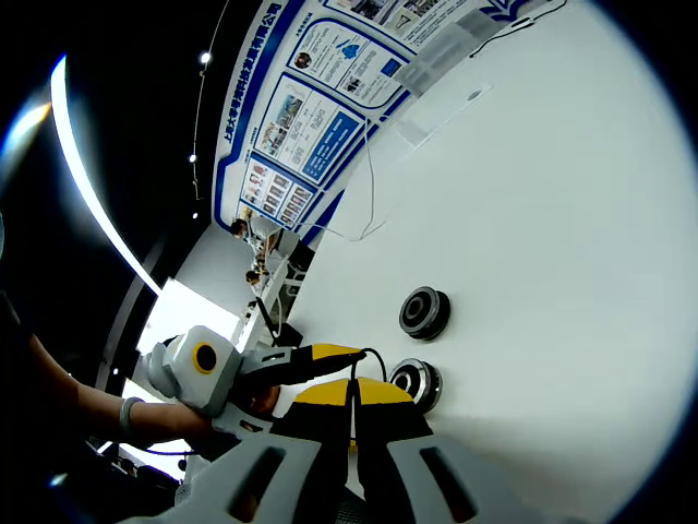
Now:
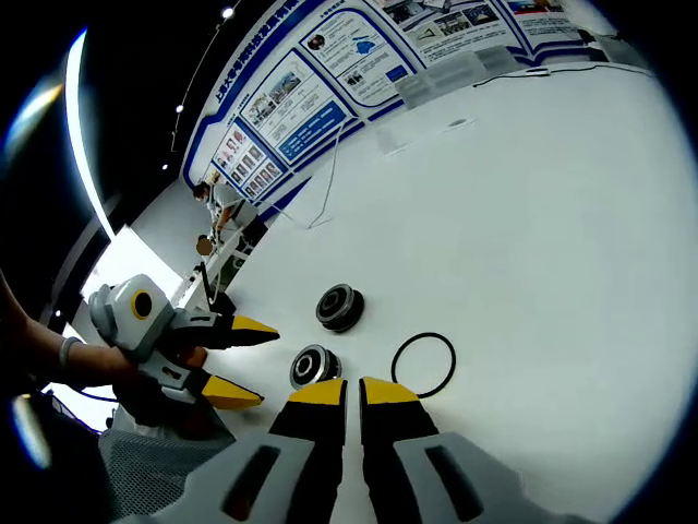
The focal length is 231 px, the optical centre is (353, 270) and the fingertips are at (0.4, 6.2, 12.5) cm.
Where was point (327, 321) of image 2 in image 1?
[416, 331]
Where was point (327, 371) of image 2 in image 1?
[429, 385]
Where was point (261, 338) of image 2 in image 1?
[345, 362]
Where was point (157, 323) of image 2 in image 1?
[226, 373]
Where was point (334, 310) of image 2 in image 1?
[421, 317]
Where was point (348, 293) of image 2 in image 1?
[432, 295]
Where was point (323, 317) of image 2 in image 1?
[410, 327]
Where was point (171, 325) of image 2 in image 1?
[242, 371]
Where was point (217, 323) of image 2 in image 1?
[294, 357]
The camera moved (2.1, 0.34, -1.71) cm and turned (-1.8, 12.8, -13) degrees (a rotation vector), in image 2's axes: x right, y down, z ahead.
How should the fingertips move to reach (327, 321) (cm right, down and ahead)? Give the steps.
Same point in image 1: (416, 331)
Lens distortion: too large to triangulate
Depth by eye ≈ 19.0 cm
Right of the camera = (x - centre x) · depth / focal length = (327 - 353) · 19.0 / 231 = -2.1 cm
Down from the camera = (y - centre y) · depth / focal length = (321 - 270) · 19.0 / 231 = 4.2 cm
From the fingertips = (right, down, depth) - fingertips = (-2.1, 4.2, 19.0) - (0.4, 6.2, 12.5) = (-2.5, -2.0, 6.5) cm
Between the fingers? no
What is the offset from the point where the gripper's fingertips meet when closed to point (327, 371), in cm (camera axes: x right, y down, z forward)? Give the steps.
Same point in image 1: (429, 385)
Lens distortion: too large to triangulate
Depth by eye ≈ 15.6 cm
Right of the camera ≈ -1.9 cm
Down from the camera ≈ 7.3 cm
From the fingertips = (right, down, depth) - fingertips = (-1.9, 7.3, 15.6) - (0.4, 6.2, 12.5) = (-2.3, 1.1, 3.1) cm
Between the fingers? no
